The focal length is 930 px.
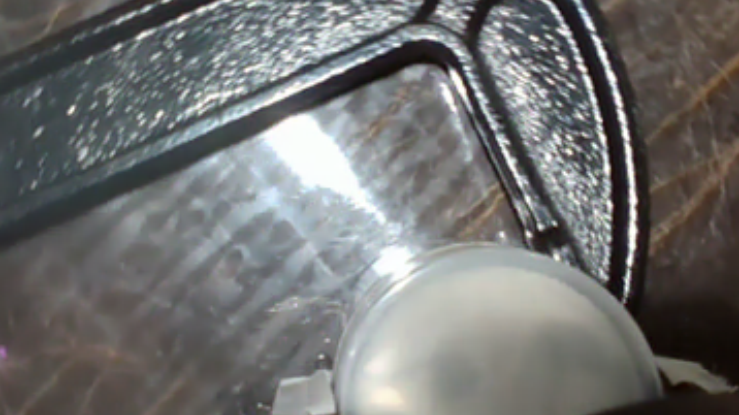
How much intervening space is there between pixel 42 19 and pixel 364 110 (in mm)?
98

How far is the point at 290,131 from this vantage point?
0.267 m

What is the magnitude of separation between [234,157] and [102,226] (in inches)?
1.69

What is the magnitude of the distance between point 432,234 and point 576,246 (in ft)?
0.133

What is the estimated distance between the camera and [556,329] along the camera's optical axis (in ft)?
0.598

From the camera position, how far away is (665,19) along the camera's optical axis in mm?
269

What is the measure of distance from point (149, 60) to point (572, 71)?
0.116 m

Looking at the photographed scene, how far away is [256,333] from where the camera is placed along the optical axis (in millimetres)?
266

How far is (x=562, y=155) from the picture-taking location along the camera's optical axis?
0.253 m

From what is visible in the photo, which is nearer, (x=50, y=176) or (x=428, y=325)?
(x=428, y=325)

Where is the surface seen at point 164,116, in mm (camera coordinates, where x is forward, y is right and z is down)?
(256, -57, -25)

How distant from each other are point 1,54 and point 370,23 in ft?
0.357

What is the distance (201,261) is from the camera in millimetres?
266

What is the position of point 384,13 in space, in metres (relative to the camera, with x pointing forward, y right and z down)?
(0.256, 0.004, -0.053)

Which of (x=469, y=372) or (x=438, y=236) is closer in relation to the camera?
(x=469, y=372)

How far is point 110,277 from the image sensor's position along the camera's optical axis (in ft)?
0.872

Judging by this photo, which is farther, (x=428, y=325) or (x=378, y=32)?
(x=378, y=32)

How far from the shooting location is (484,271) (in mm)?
185

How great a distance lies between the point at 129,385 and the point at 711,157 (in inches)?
6.95

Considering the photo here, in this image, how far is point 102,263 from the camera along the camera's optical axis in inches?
10.47

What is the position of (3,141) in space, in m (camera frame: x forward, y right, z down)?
(0.256, -0.102, -0.018)
